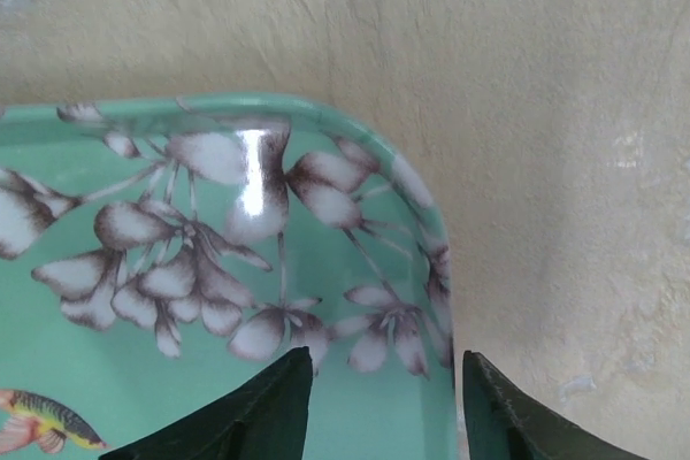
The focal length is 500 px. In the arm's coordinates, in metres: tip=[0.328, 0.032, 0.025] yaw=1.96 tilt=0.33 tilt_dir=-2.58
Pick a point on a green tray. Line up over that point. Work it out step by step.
Green tray: pixel (167, 238)
Spot straight below the gripper: (390, 338)
Error right in the image ≈ -0.064 m
Error up in the image ≈ 0.035 m
Image right, in the arm's axes = (cos(yaw), sin(yaw)) = (cos(1.96), sin(1.96)) = (-0.379, 0.925)
Image up, in the arm's axes = (-sin(yaw), cos(yaw)) = (-0.925, -0.379)
Move = error right * image right + error up * image up = -0.064 * (-0.379, 0.925) + 0.035 * (-0.925, -0.379) = (-0.008, -0.072) m
New position = tip + move = (0.328, 0.032) + (-0.008, -0.072) = (0.320, -0.040) m
Distance to move = sqrt((-0.008)^2 + (-0.072)^2) = 0.072 m
Lined up to begin with (within 0.02 m)? 0.072 >= 0.02, so no
